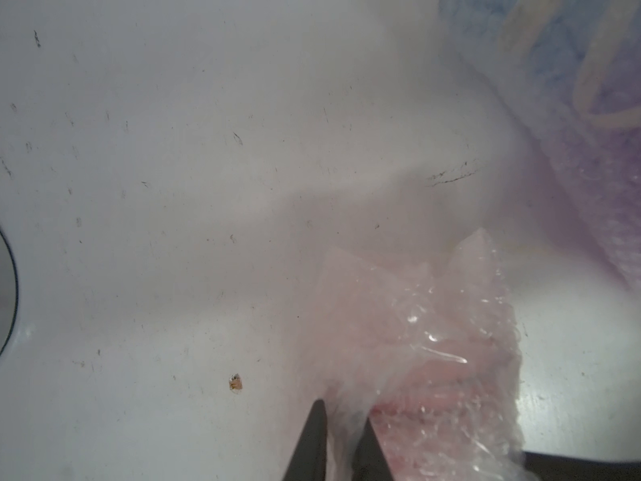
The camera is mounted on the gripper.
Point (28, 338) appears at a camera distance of 7.5 inches.
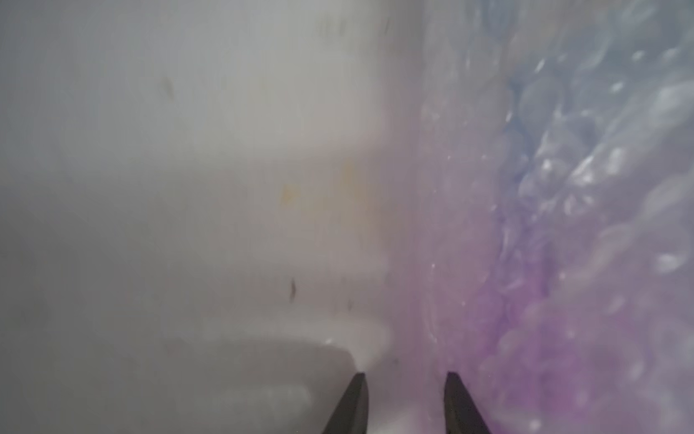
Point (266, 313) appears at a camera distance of 3.5 inches.
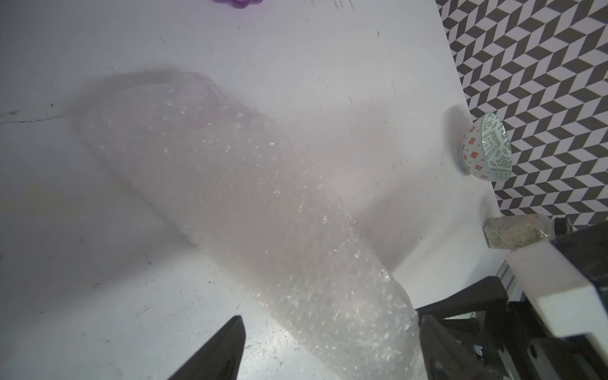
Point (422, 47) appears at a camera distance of 16.6 inches.
